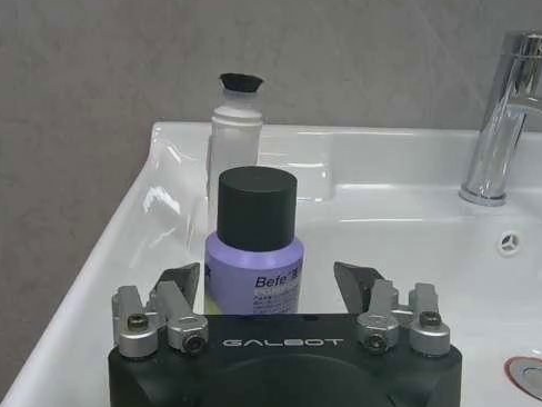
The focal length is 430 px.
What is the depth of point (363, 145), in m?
0.52
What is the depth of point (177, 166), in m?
0.48
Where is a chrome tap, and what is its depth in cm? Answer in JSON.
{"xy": [518, 115], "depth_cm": 45.3}
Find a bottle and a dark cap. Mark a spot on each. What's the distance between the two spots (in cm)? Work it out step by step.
Bottle: pixel (256, 247), depth ≈ 17.7 cm
Dark cap: pixel (242, 82), depth ≈ 31.7 cm
Gap across the image ≈ 9.7 cm
Depth gap = 31.7 - 17.7 = 14.0 cm
Straight-line distance = √(gap across the image² + depth gap²) = √(9.7² + 14.0²) = 17.0 cm
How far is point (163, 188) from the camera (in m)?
0.43
